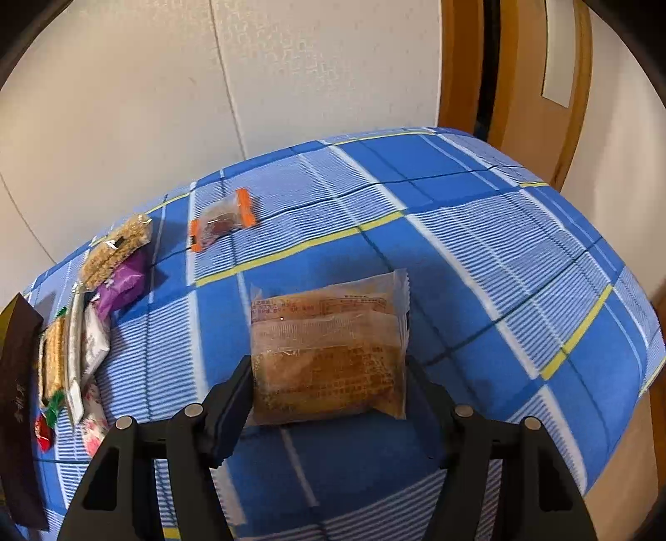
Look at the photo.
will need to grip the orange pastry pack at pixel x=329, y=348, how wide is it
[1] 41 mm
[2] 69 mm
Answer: [2]
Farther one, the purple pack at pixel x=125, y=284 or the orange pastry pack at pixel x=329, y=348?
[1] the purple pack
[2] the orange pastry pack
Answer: [1]
